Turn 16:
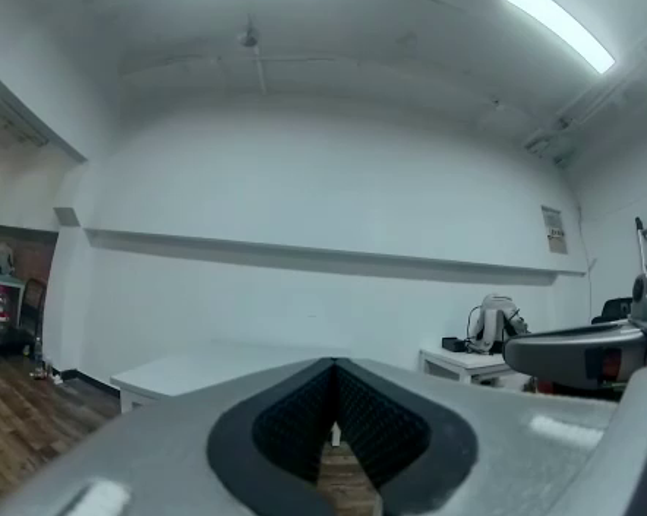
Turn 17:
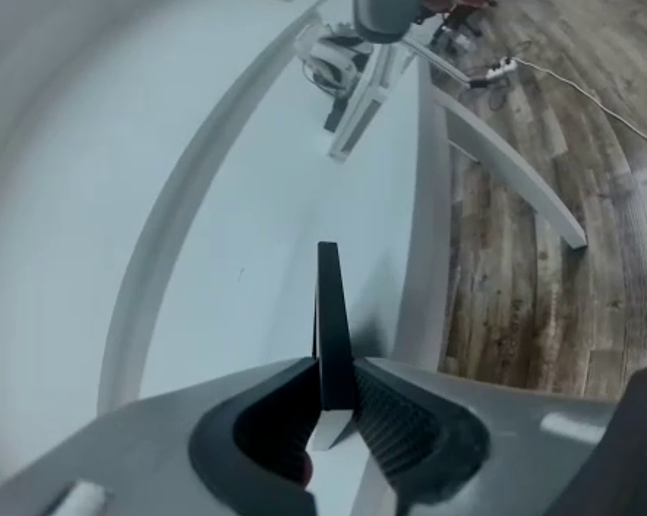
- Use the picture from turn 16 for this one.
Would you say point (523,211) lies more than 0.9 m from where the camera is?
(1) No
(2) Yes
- 2
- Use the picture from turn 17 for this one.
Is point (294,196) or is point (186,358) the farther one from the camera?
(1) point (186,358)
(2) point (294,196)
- 2
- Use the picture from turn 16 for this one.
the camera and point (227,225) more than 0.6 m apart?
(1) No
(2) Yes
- 2
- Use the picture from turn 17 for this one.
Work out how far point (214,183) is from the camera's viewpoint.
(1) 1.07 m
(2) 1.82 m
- 1
